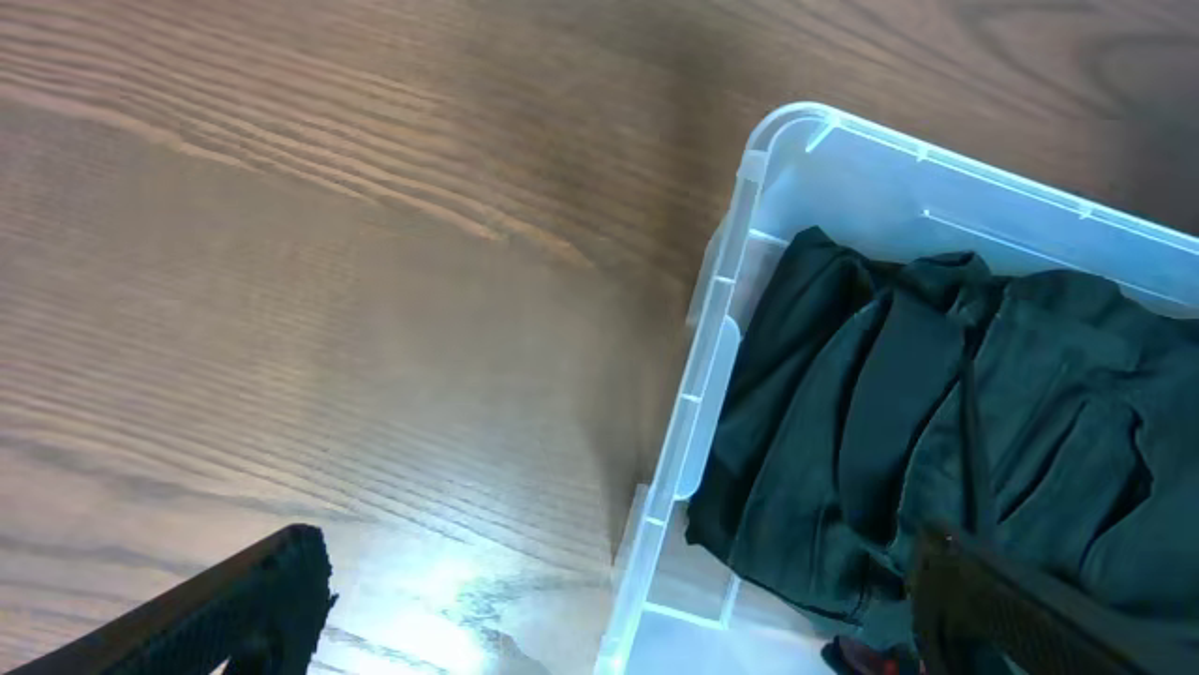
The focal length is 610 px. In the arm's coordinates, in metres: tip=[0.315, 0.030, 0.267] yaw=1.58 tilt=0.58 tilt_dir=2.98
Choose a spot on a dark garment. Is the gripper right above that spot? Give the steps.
Dark garment: pixel (960, 396)
Where the gripper would land: (550, 445)
Gap right in the picture ≈ 0.196 m
Gap up in the picture ≈ 0.028 m
Picture right, in the arm's axes = (cos(yaw), sin(yaw)) = (cos(1.58), sin(1.58)) = (-0.009, 1.000)
Picture up, in the arm's axes = (-sin(yaw), cos(yaw)) = (-1.000, -0.009)
Move = gap right × picture right + gap up × picture up = 0.196 × (-0.009, 1.000) + 0.028 × (-1.000, -0.009) = (-0.030, 0.196) m
Target = tip + move = (0.315, 0.030) + (-0.030, 0.196) = (0.285, 0.226) m
Length of the move = √((-0.030)² + 0.196²) = 0.198 m
Lined up (within 0.02 m)? 0.198 ≥ 0.02, so no
